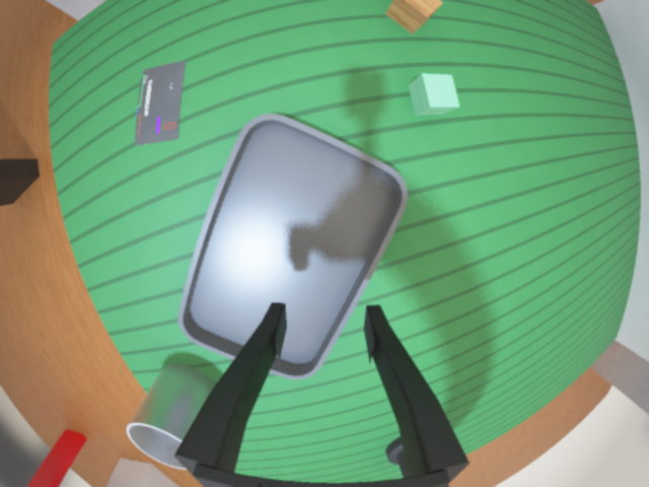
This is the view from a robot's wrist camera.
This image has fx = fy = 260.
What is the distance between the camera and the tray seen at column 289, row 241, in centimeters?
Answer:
23.6 centimeters
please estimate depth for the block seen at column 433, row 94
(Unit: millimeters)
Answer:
188 millimeters
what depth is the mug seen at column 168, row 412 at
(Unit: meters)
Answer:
0.187 meters
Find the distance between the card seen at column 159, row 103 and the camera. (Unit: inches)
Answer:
7.6 inches
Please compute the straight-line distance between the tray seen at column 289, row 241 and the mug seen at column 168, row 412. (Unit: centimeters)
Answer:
21.6 centimeters
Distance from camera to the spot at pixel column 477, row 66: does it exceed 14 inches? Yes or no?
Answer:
no
